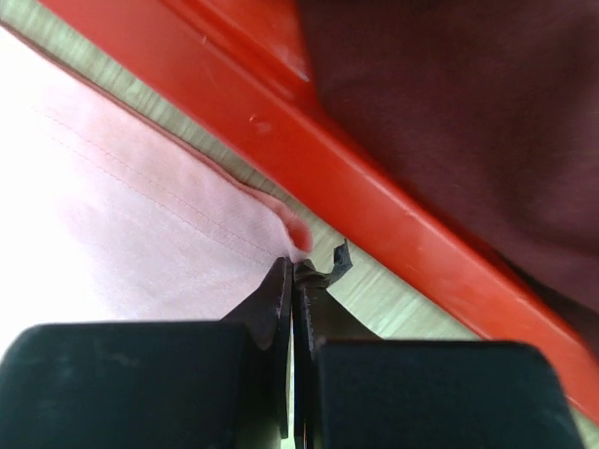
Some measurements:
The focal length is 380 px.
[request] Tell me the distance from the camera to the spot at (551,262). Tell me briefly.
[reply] That's 75 mm.
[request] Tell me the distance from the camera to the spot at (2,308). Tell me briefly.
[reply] 171 mm from the camera.
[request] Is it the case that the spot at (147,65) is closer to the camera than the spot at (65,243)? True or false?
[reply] true
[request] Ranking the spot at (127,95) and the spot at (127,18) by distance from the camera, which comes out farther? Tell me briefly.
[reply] The spot at (127,95) sits farther back.
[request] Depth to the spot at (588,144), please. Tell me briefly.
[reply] Around 77 mm.
